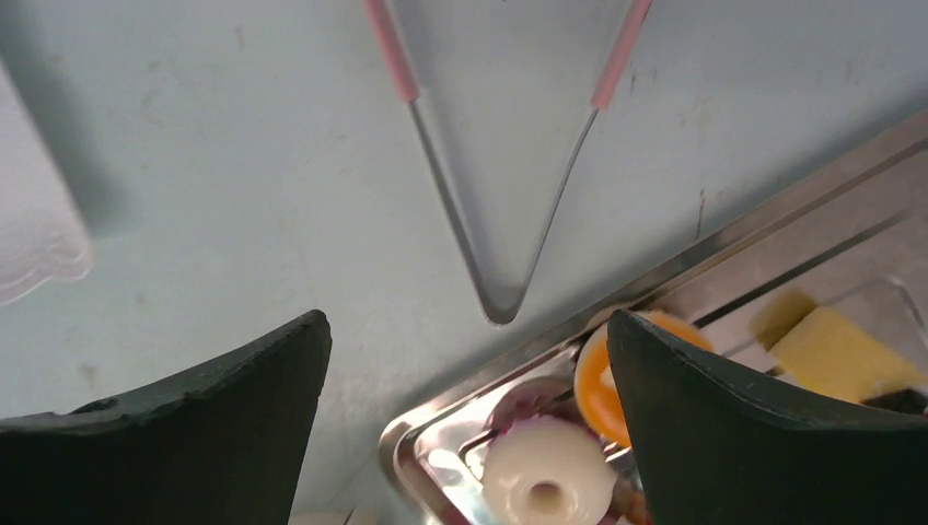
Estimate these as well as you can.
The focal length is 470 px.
### how far away is the white doughnut from the gripper's fingertips in x, y and z? use cm and camera axes x right, y down, z forward, measuring from the fingertips.
(4.3, 9.1, 9.0)

### Along the camera axes (x right, y down, z forward), how far is the orange pastry from the camera in each direction? Give signed values in cm.
(6.0, 5.7, 22.2)

